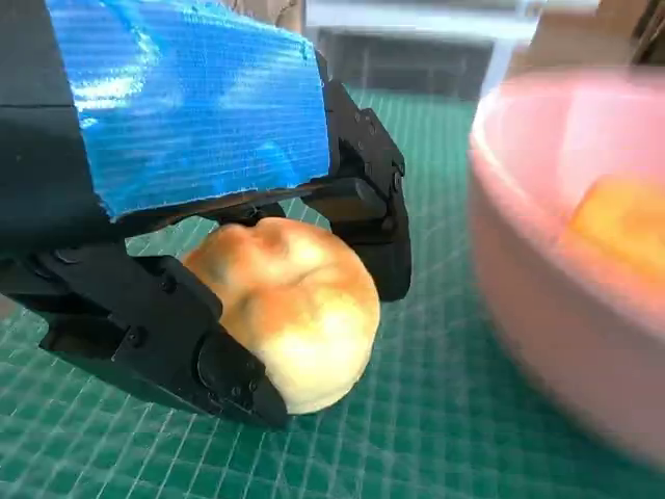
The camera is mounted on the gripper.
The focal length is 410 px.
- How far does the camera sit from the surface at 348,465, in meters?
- About 0.147 meters.
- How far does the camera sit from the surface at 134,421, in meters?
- About 0.154 meters.
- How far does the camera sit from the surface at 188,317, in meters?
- About 0.084 meters.
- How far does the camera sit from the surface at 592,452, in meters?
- About 0.155 meters.
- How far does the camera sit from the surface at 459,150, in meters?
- About 0.340 meters.
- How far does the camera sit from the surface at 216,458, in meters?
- About 0.145 meters.
